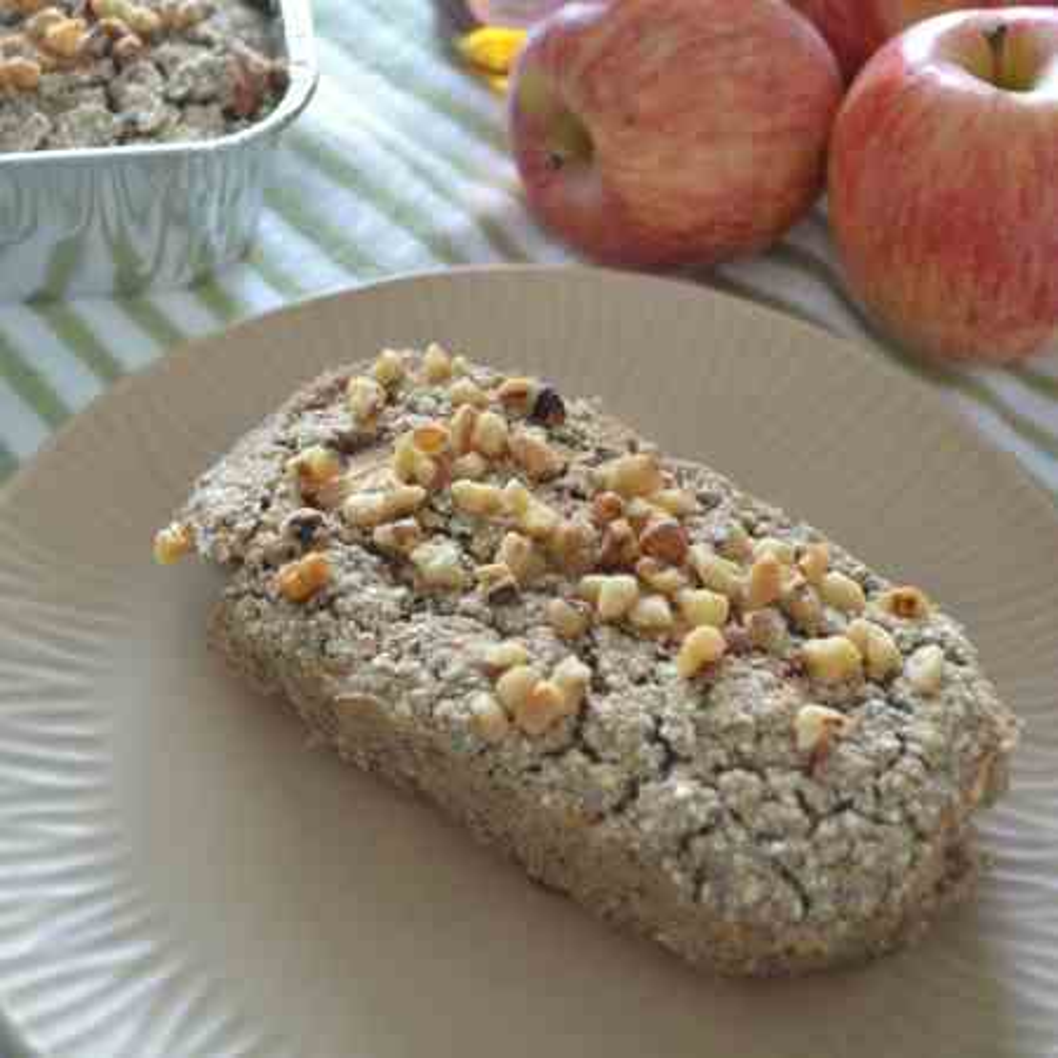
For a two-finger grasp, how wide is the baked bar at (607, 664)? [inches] Probably around 3 in.
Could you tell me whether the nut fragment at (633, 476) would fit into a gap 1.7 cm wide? yes
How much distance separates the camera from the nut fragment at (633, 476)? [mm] That's 428 mm.
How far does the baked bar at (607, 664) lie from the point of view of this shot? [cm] I'd estimate 40 cm.
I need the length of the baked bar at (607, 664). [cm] Estimated 14 cm.
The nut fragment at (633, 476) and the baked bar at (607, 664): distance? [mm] Roughly 42 mm in a straight line.
